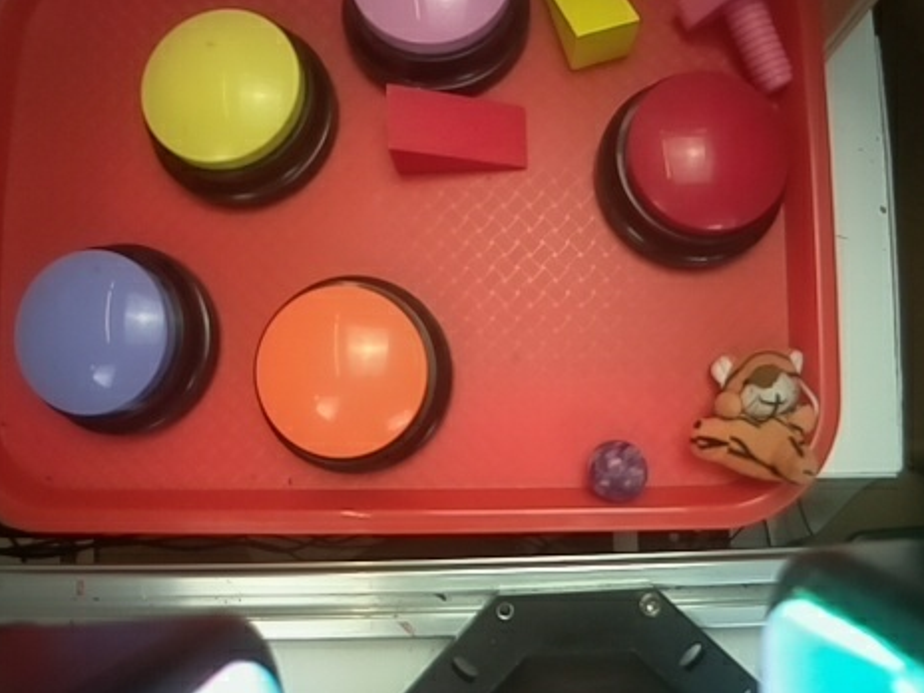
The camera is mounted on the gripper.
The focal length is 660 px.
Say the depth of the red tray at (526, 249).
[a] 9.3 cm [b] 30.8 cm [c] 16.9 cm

[b] 30.8 cm

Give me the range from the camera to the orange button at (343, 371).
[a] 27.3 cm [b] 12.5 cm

[a] 27.3 cm

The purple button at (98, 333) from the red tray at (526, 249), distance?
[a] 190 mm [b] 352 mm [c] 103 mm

[a] 190 mm

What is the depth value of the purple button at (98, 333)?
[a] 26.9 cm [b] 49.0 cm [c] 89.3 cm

[a] 26.9 cm

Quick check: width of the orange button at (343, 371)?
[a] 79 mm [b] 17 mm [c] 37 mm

[a] 79 mm

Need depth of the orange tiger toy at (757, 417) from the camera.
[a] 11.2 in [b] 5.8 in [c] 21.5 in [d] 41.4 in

[a] 11.2 in

